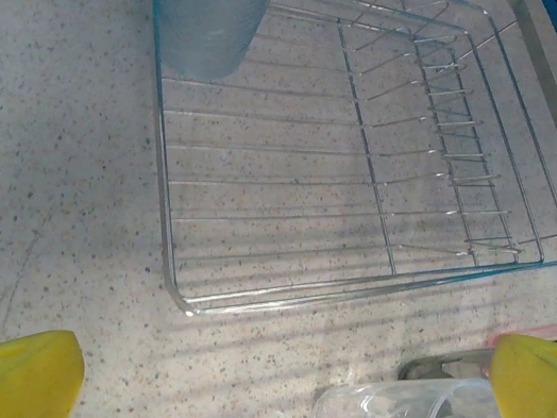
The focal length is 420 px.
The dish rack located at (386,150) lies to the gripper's right.
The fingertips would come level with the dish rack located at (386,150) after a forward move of thirty-six centimetres.
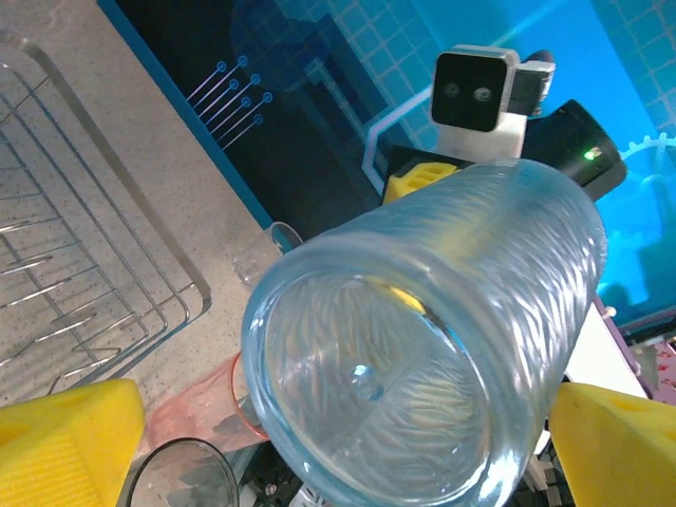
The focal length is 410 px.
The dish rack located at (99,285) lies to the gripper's left.
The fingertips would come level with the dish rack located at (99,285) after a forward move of thirty centimetres.
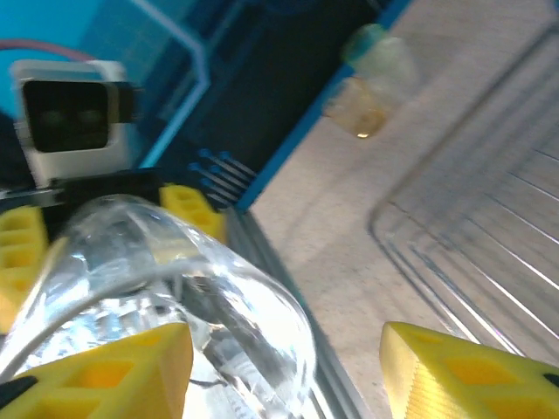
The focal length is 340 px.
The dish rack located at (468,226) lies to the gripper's right.
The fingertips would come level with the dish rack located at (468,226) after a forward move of twenty-six centimetres.
